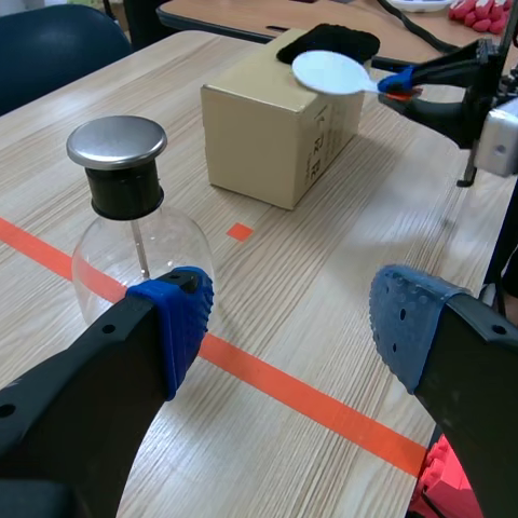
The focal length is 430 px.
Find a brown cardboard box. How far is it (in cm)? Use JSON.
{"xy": [274, 134], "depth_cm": 36.4}
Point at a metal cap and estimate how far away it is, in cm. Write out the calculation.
Position in the image: (114, 142)
Endpoints: (67, 142), (166, 142)
Span in the image = 166 − 67 = 99 px
True span ≈ 4.9 cm
Depth = focal length × true span ÷ span in the image = 430 × 4.9 ÷ 99 = 21.3 cm
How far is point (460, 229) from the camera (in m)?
0.396
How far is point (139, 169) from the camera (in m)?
0.216
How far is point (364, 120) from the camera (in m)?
0.536
